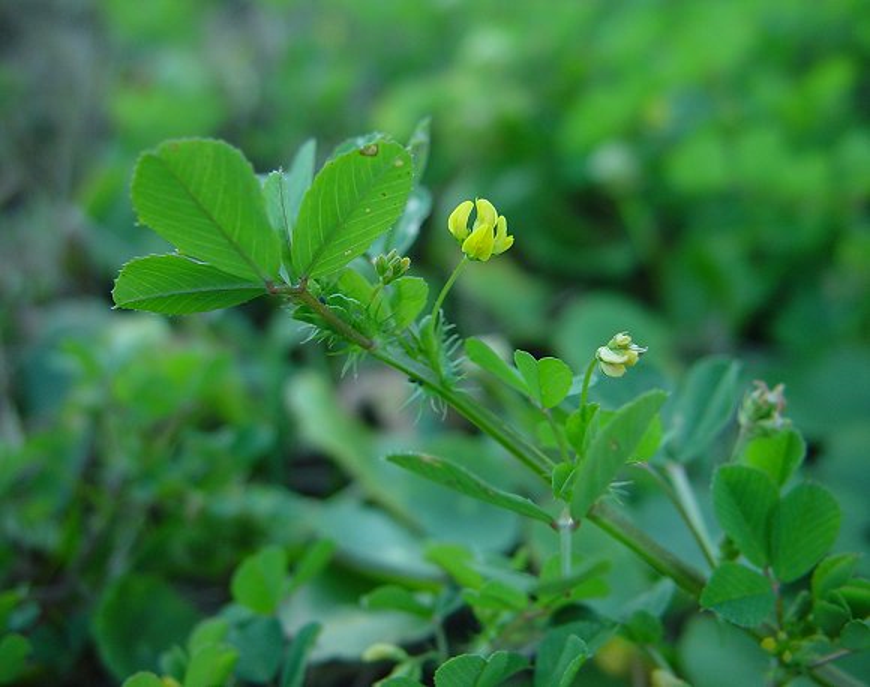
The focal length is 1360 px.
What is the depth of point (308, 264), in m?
0.129
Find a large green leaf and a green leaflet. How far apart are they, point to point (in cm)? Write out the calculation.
Large green leaf: pixel (467, 483), depth ~ 13.2 cm
Green leaflet: pixel (179, 287), depth ~ 13.0 cm
Difference across the image ~ 3.3 cm
Depth difference = 13.2 - 13.0 = 0.2 cm
Distance = sqrt(difference across the image**2 + depth difference**2) = sqrt(3.3**2 + 0.2**2) = 3.3 cm
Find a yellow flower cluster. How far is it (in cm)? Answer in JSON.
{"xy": [480, 231], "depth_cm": 13.1}
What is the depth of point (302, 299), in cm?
12.8
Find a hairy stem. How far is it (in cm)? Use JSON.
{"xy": [647, 549], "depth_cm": 14.1}
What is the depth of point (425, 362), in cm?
13.7
